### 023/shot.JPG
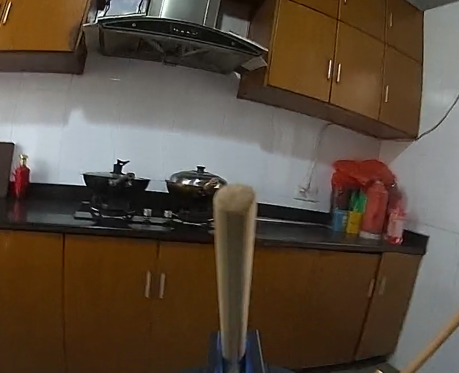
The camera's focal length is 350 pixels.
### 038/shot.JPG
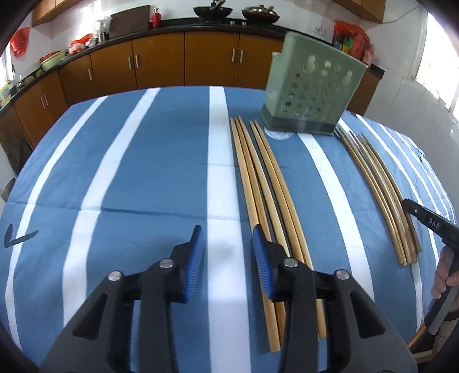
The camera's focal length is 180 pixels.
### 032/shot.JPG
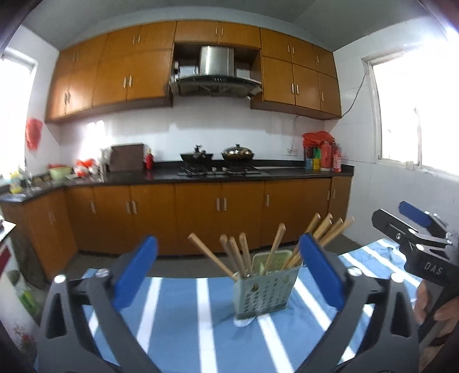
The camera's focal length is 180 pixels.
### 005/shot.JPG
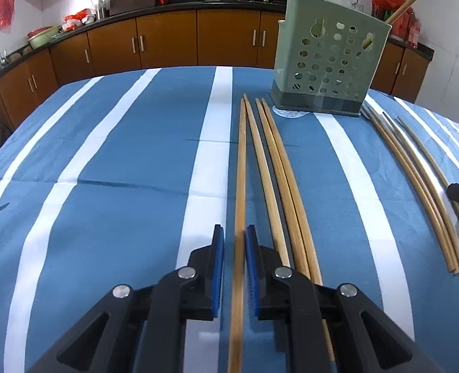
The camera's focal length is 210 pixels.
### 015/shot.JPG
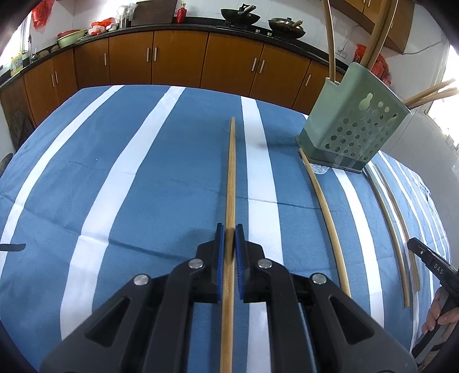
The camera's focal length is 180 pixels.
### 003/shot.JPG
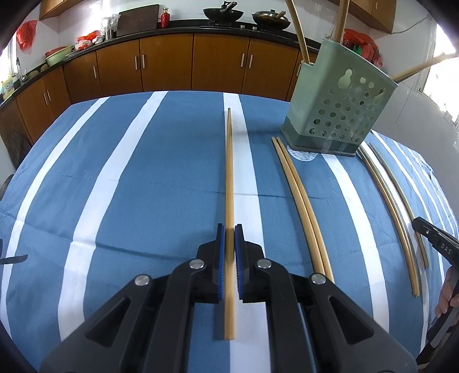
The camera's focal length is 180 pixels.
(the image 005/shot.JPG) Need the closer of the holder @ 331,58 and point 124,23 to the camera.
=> The holder @ 331,58
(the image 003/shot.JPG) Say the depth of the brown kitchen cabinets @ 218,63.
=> 1.01m
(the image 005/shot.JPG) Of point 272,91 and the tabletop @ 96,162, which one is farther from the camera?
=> Point 272,91
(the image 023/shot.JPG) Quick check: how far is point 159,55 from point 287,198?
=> 1.14m
